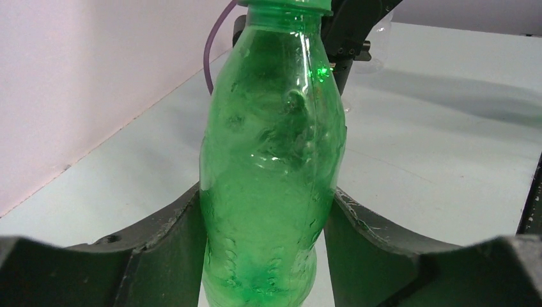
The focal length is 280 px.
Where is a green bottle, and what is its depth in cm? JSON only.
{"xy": [273, 145], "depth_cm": 8.5}
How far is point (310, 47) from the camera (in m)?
0.086
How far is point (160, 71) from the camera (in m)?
0.672
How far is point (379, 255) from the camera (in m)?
0.069
